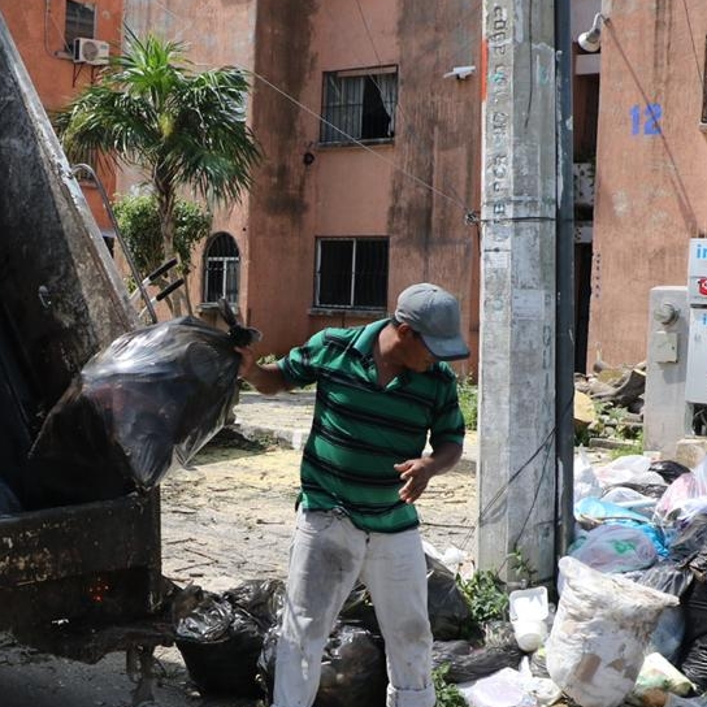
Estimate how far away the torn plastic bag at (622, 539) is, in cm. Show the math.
Endpoints: (568, 552), (659, 532)
Real span ~ 35.5 cm
Span in pixels = sqrt((659 - 568)**2 + (552 - 532)**2) = 93 px
Focal length ~ 1380 px
Depth = focal length * real span / span in pixels = 1380 * 35.5 / 93 = 526.8 cm
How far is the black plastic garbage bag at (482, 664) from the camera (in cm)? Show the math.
Endpoints: (434, 663), (522, 657)
Real span ~ 31.1 cm
Span in pixels = sqrt((522 - 434)**2 + (663 - 657)**2) = 88 px
Depth = focal length * real span / span in pixels = 1380 * 31.1 / 88 = 487.7 cm
